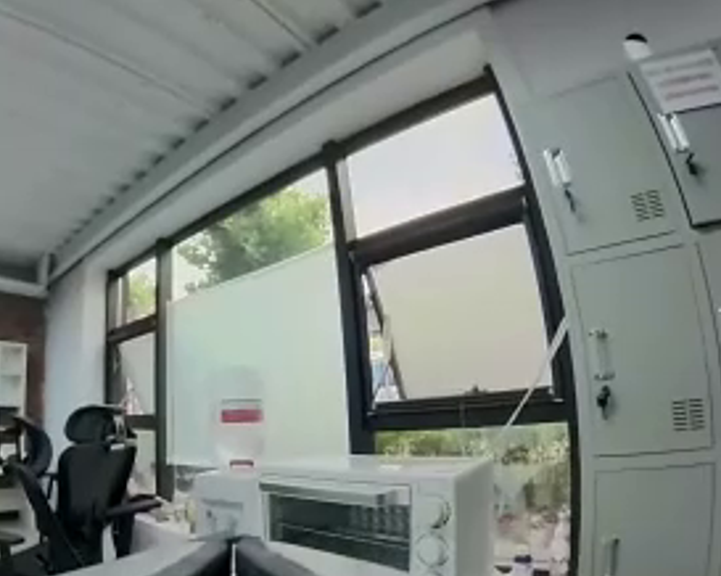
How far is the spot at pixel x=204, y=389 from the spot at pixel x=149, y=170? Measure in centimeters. 162.7 centimeters
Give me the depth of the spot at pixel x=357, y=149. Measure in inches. 87.7 inches
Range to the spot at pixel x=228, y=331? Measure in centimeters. 244.9 centimeters
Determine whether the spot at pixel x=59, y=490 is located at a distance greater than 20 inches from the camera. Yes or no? yes
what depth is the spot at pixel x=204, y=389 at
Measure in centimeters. 244.8 centimeters
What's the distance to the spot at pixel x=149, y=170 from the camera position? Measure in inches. 100.7 inches
